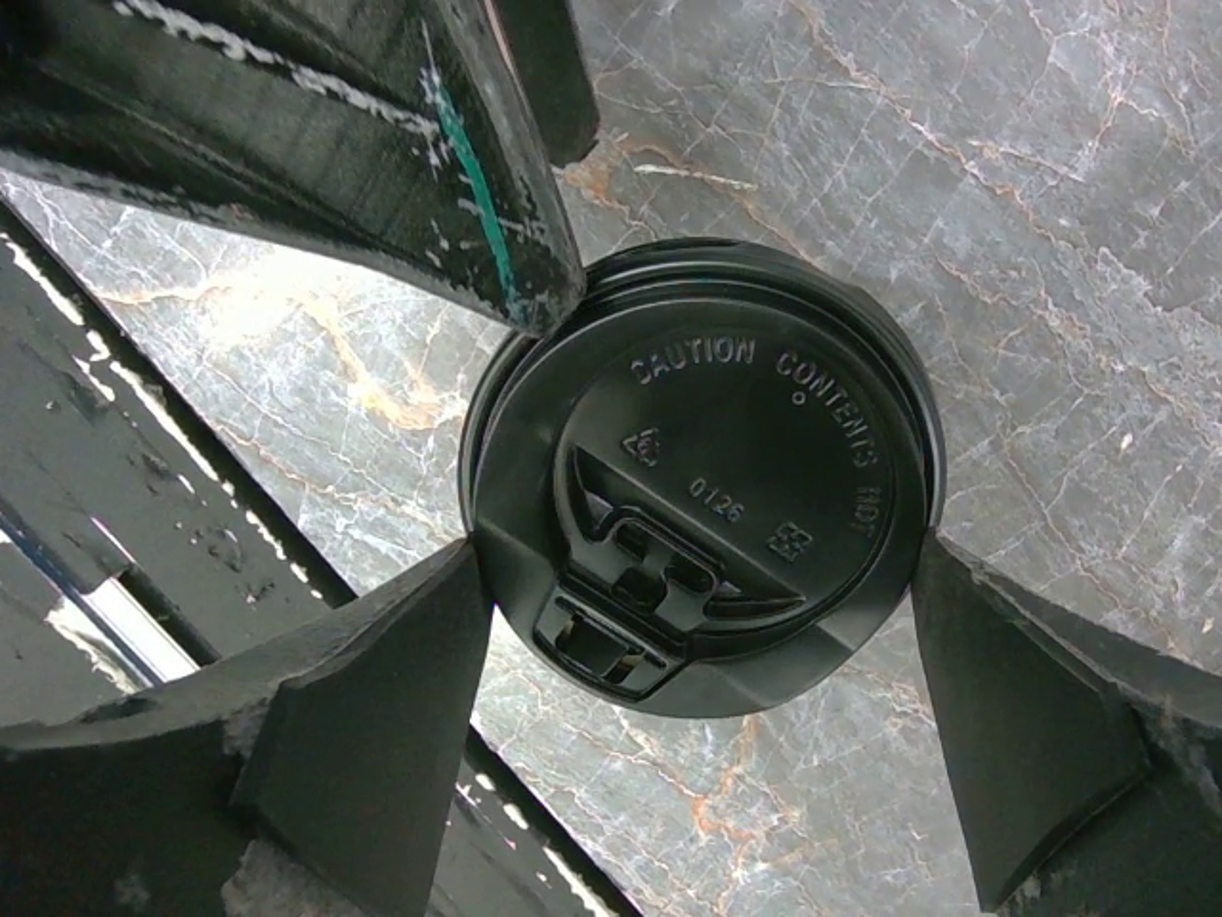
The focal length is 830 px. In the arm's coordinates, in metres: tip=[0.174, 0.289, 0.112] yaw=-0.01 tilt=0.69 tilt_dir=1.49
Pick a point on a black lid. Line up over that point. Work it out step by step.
Black lid: at (705, 478)
Spot straight below the gripper: (701, 554)
Offset right in the image ≈ 0.000 m
Offset up in the image ≈ 0.016 m
Image right, in the arm's axes = (cos(yaw), sin(yaw)) = (cos(-0.01), sin(-0.01)) = (1.000, -0.010)
Image up, in the arm's axes = (-sin(yaw), cos(yaw)) = (0.010, 1.000)
Move = offset right × image right + offset up × image up = 0.000 × (1.000, -0.010) + 0.016 × (0.010, 1.000) = (0.000, 0.016) m
Target = tip + move = (0.174, 0.289) + (0.000, 0.016) = (0.174, 0.305) m
Distance to move = √(0.000² + 0.016²) = 0.016 m
Already lined up (within 0.02 m)? 0.016 < 0.02, so yes
